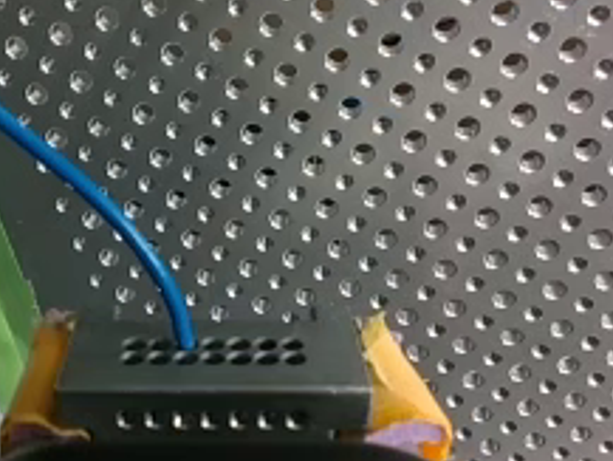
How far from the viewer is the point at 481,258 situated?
365 mm

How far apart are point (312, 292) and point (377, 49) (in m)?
0.113

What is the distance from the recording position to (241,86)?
337 mm

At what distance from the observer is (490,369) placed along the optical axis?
39.4 cm

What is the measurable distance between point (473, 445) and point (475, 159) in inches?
5.81

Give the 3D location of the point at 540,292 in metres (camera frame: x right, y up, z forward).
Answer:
(0.097, -0.026, 0.372)

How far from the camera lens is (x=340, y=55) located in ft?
1.078

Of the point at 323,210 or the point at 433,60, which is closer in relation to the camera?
the point at 433,60

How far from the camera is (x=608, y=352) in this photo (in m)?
0.386

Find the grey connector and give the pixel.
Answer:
(216,383)

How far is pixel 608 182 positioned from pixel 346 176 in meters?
0.100

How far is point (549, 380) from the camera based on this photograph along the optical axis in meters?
0.400

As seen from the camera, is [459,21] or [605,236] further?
[605,236]

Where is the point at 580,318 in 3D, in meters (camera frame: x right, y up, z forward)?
(0.114, -0.037, 0.378)

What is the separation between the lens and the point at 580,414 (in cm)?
40.3

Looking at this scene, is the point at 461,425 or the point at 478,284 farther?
the point at 461,425

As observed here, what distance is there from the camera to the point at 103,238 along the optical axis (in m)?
0.369

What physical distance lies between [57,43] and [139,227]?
0.282 ft
